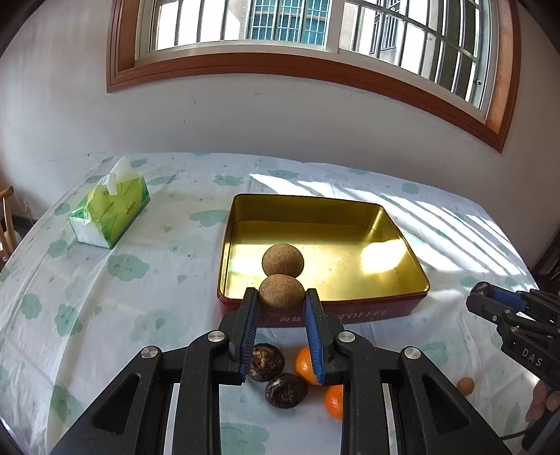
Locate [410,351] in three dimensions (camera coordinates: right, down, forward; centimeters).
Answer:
(4.8, 4.6, 6.2)

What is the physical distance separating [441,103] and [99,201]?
91.5 centimetres

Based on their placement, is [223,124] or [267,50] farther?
[223,124]

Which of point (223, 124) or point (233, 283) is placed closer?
point (233, 283)

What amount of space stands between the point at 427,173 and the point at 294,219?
62.4 cm

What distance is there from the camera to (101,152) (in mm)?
658

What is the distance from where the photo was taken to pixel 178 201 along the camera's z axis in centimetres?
37.3

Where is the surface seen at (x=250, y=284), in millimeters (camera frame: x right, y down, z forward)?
(-35, 68, 255)

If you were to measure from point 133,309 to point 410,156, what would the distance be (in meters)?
0.82

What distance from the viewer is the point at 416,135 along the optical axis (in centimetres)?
58.9

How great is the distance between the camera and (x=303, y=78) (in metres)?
0.53

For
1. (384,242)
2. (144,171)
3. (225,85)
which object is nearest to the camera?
(384,242)

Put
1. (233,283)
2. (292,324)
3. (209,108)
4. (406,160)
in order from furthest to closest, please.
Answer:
1. (406,160)
2. (209,108)
3. (233,283)
4. (292,324)

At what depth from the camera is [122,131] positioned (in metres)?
0.61

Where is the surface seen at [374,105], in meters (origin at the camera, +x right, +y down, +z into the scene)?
(0.282, -0.370, 0.554)

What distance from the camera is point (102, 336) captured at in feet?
0.55

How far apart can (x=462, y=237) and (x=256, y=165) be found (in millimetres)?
521

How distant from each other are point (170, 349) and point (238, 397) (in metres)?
0.08

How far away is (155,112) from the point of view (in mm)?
585

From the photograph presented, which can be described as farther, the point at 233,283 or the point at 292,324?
the point at 233,283

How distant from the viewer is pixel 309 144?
648 mm

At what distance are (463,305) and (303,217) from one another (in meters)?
0.30

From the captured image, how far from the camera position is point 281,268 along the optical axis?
4.98 inches
